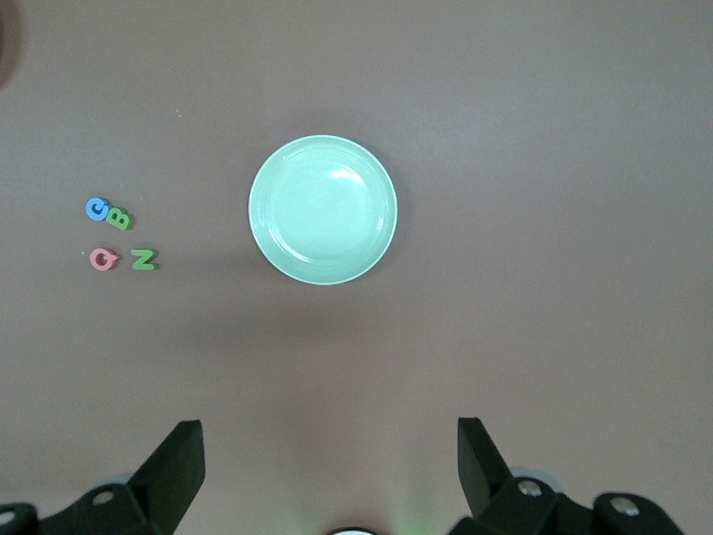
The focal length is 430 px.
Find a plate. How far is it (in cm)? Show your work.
Pixel: (323, 208)
Edges: (248, 210), (397, 210)
Apparent size = 397 − 248 = 149 px
Physical size ≈ 19.8 cm
Depth = focal length × physical size ÷ apparent size = 430 × 19.8 ÷ 149 = 57.1 cm
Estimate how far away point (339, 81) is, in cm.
56.5
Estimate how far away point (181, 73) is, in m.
0.571
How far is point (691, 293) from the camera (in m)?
0.600
